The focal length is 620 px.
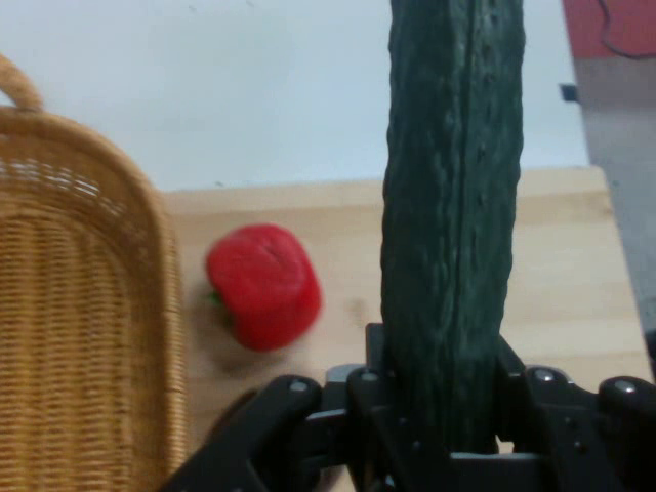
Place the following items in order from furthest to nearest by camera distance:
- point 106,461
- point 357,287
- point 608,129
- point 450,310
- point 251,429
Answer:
point 608,129 > point 357,287 > point 106,461 > point 450,310 > point 251,429

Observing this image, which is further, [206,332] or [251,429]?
[206,332]

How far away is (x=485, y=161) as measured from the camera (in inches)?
5.21

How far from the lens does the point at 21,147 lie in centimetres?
41.9

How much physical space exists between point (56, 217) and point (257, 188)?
143mm

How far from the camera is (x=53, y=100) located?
49.0cm

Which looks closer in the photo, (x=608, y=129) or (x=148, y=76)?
(x=148, y=76)

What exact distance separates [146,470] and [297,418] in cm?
28.8

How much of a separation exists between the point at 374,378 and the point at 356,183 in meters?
0.336

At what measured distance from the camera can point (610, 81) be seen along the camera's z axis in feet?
4.378

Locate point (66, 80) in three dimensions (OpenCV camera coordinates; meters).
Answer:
(-0.208, -0.131, 0.497)

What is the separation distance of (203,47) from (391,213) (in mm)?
414

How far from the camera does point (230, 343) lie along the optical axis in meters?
0.418

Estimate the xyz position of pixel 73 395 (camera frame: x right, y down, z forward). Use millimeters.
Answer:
(-163, 96, 398)

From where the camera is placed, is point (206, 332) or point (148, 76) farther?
point (148, 76)

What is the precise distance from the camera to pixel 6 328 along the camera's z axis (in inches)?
16.28

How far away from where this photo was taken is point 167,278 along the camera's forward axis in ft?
1.151

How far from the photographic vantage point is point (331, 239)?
44.4 centimetres

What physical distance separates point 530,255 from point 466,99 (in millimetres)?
337

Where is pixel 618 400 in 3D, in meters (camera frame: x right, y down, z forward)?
(0.061, 0.033, 0.132)

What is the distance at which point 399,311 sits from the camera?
144 millimetres

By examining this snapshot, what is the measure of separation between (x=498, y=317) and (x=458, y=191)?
0.106 ft

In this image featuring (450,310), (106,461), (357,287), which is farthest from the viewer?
(357,287)
